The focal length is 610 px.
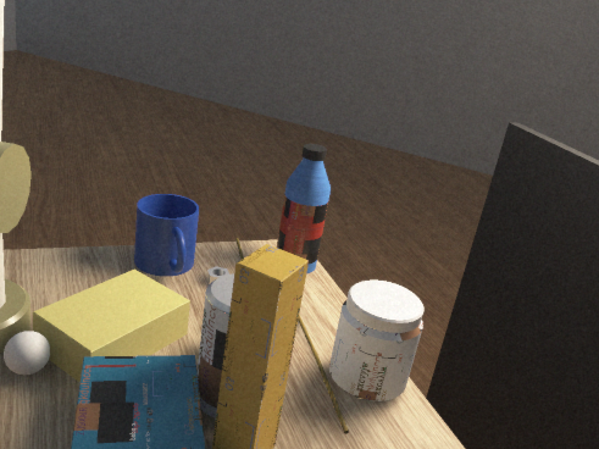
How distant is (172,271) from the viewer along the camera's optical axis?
771 mm

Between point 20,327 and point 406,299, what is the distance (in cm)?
38.2

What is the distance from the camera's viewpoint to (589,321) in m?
0.85

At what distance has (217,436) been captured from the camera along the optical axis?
51.2 centimetres

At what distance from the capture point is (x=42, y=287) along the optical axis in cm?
70.8

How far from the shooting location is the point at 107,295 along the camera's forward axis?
63.5 cm

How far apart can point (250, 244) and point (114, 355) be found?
334 mm

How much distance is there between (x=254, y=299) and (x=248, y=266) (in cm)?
2.5

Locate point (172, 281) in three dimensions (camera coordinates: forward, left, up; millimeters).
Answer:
(763, 157, -70)

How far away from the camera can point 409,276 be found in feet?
7.51

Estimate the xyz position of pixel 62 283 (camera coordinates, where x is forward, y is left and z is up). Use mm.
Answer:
(721, 277, -69)

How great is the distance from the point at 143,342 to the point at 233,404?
159mm

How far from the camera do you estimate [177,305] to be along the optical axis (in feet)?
2.10

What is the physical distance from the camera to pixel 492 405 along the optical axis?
1045 millimetres
